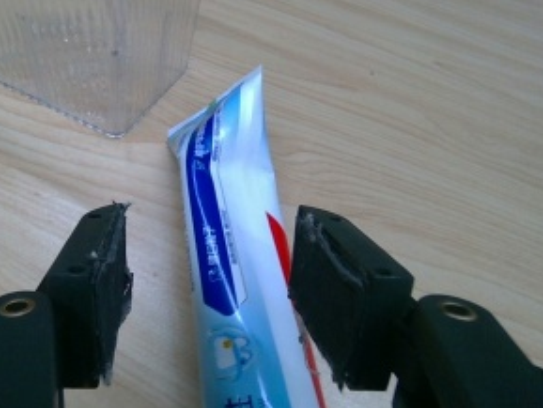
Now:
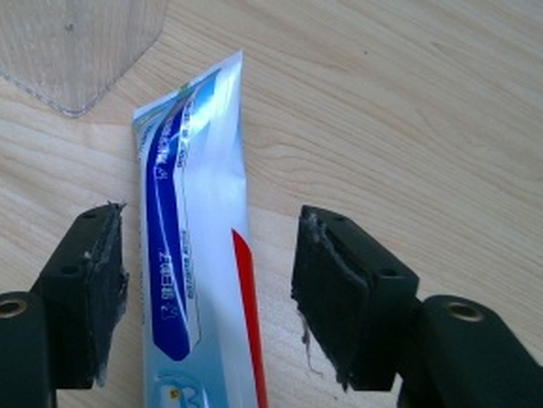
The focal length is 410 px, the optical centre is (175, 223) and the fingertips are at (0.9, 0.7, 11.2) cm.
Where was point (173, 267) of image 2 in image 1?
[217, 239]
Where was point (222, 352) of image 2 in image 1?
[268, 310]
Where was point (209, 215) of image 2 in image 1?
[244, 199]
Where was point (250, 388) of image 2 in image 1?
[298, 342]
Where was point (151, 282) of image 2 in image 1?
[198, 253]
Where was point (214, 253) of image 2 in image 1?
[252, 230]
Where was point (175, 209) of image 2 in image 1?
[214, 193]
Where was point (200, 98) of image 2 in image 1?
[228, 105]
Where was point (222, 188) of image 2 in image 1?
[254, 180]
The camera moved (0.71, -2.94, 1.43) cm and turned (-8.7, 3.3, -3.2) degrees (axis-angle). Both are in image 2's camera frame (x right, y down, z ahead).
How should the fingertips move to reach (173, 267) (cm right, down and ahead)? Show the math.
Match in image 1: (217, 239)
Lens distortion: small
Without the rotation = (217, 239) rotated by (8.7, -3.3, 3.2) degrees = (194, 178)
Parallax in y = 178 - 267 = -89 px
Pixels from centre = 178 - 223 = -45 px
Depth = (focal length × move down - pixels from centre × move ahead) / parallax = (410 × (-2.94) - (-45) × 1.43) / (-89) = (-1205.4 - (-64.35)) / (-89) = -1141.05 / (-89) = 12.8 cm
Right of the camera = (x - centre x) × depth / focal length = (173 - 175) × 12.8 / 410 = -0.1 cm
Down from the camera = (y - centre y) × depth / focal length = (267 - 223) × 12.8 / 410 = 1.4 cm
Offset = (right, down, depth) - fingertips = (-0.1, 1.4, 12.8) - (0.9, 0.7, 11.2) = (-1.0, 0.7, 1.6) cm
Would the fingertips close on that exact spot? maybe
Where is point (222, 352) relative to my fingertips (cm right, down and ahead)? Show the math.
Match in image 1: (268, 310)
Lens distortion: small
Without the rotation = (268, 310) rotated by (8.7, -3.3, 3.2) degrees = (239, 250)
Parallax in y = 250 - 352 = -102 px
Pixels from centre = 250 - 223 = 27 px
Depth = (focal length × move down - pixels from centre × move ahead) / parallax = (410 × (-2.94) - 27 × 1.43) / (-102) = (-1205.4 - 38.61) / (-102) = -1244.01 / (-102) = 12.2 cm
Right of the camera = (x - centre x) × depth / focal length = (222 - 175) × 12.2 / 410 = 1.4 cm
Down from the camera = (y - centre y) × depth / focal length = (352 - 223) × 12.2 / 410 = 3.8 cm
Offset = (right, down, depth) - fingertips = (1.4, 3.8, 12.2) - (0.9, 0.7, 11.2) = (0.5, 3.1, 1.0) cm
Would the fingertips close on that exact spot? no
